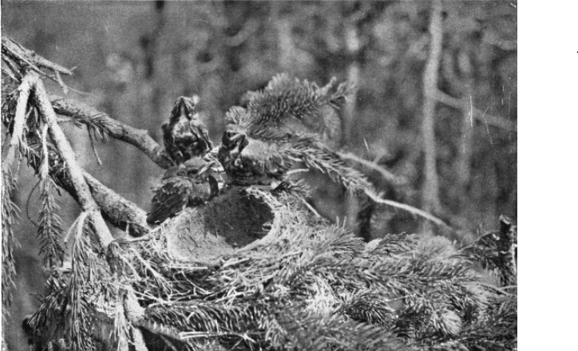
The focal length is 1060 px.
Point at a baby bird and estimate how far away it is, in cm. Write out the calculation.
Pixel: (183, 190)
Edge pixels: (147, 218), (211, 167)
Size in the image = √((211 − 147)² + (218 − 167)²) = 82 px
True size ≈ 7.4 cm
Depth = focal length × true size / size in the image = 1060 × 7.4 / 82 = 95.7 cm
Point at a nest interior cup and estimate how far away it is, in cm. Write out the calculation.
Pixel: (218, 226)
Edge pixels: (167, 246), (269, 207)
Size in the image = √((269 − 167)² + (246 − 207)²) = 109 px
True size ≈ 9.7 cm
Depth = focal length × true size / size in the image = 1060 × 9.7 / 109 = 94.3 cm
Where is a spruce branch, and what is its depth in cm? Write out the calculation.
Pixel: (49, 214)
Edge pixels: (45, 125), (51, 266)
Size in the image = √((51 − 45)² + (266 − 125)²) = 141 px
True size ≈ 12.8 cm
Depth = focal length × true size / size in the image = 1060 × 12.8 / 141 = 96.2 cm
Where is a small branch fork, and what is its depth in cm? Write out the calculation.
Pixel: (69, 160)
Edge pixels: (29, 72), (107, 246)
Size in the image = √((107 − 29)² + (246 − 72)²) = 191 px
True size ≈ 17.3 cm
Depth = focal length × true size / size in the image = 1060 × 17.3 / 191 = 96.0 cm
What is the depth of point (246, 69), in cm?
95.2
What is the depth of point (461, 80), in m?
0.95
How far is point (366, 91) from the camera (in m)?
0.95
